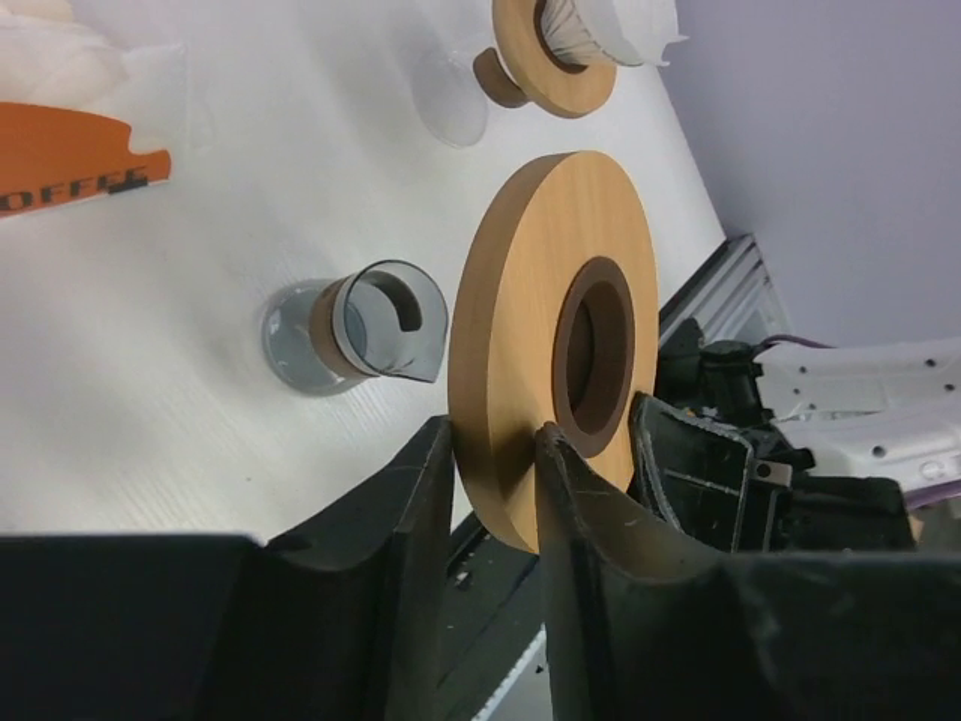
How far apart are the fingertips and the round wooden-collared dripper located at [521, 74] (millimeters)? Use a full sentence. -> The round wooden-collared dripper located at [521, 74] sits 348 millimeters from the gripper's fingertips.
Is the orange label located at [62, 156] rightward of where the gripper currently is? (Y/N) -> N
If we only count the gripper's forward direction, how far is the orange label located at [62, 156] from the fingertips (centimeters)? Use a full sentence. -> The forward distance from the fingertips along the gripper's axis to the orange label located at [62, 156] is 19.6 centimeters.
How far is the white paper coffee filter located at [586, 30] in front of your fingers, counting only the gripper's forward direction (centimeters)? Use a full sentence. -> Along where the gripper points, the separation between its tips and the white paper coffee filter located at [586, 30] is 33.1 centimeters.
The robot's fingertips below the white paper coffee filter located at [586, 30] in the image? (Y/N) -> Y.
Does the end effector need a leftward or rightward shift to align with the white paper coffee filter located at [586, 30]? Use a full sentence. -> From the hand's current position, the white paper coffee filter located at [586, 30] is to the right.
